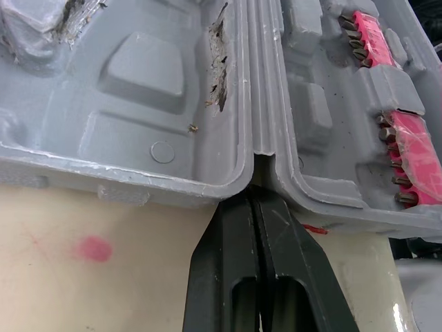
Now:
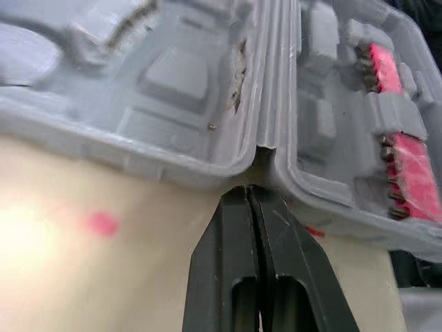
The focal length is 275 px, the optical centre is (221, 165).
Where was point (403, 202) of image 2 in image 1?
[410, 186]
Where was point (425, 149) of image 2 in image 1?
[424, 124]
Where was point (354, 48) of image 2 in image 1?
[338, 17]
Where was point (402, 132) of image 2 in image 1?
[399, 109]
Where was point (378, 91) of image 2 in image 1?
[369, 65]
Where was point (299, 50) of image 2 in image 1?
[282, 30]
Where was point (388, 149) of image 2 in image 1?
[387, 129]
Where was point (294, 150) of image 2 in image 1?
[295, 152]
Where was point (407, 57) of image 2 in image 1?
[391, 21]
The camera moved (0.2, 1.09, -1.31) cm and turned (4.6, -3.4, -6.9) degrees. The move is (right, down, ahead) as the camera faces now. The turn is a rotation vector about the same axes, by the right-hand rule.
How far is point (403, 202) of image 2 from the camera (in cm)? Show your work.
In image 1: (410, 186)
Lens distortion: small
Without the rotation = (410, 186) rotated by (-4.6, 3.4, 6.9) degrees = (432, 235)
Disparity in y = 235 - 202 = 33 px
Pixels from centre = 235 - 165 = 70 px
Depth = (focal length * move down - pixels from centre * move ahead) / disparity = (275 * 1.09 - 70 * (-1.31)) / 33 = (299.75 - (-91.7)) / 33 = 391.45 / 33 = 11.9 cm
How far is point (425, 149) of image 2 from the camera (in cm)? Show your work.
In image 1: (424, 124)
Lens distortion: small
Without the rotation = (424, 124) rotated by (-4.6, 3.4, 6.9) degrees = (452, 172)
Disparity in x = 452 - 425 = 27 px
Pixels from centre = 452 - 221 = 231 px
Depth = (focal length * move right - pixels from centre * move ahead) / disparity = (275 * 0.2 - 231 * (-1.31)) / 27 = (55 - (-302.61)) / 27 = 357.61 / 27 = 13.2 cm
